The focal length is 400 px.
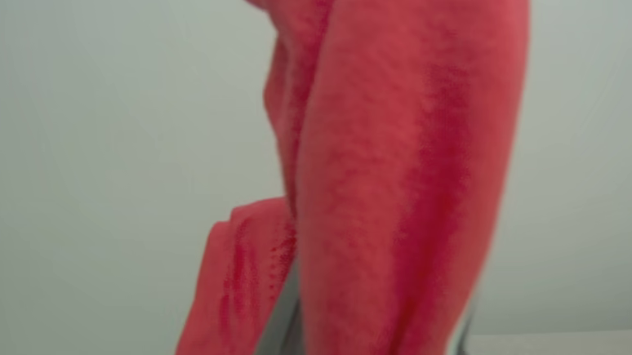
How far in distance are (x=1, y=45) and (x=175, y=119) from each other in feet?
0.767

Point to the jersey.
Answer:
[400,126]

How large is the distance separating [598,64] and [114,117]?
2.601 ft

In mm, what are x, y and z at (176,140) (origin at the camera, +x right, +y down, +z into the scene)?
(-206, -55, 622)

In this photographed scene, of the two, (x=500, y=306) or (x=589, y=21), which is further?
(x=500, y=306)

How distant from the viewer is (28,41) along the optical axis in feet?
1.847

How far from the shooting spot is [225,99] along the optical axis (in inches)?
24.15

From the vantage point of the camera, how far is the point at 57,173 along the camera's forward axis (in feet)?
2.019

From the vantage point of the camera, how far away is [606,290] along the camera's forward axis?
0.792 m

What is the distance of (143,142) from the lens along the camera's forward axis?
2.026 feet

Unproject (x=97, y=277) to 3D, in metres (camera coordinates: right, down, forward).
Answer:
(-0.342, 0.158, 0.667)

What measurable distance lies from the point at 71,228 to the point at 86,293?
0.112 meters

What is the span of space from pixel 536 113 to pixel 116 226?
716 mm

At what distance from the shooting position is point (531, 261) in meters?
0.750

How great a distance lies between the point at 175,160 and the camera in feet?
2.065

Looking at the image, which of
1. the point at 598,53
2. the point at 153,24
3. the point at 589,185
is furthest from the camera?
the point at 589,185

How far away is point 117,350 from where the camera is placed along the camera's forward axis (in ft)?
2.319

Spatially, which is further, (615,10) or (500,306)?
(500,306)
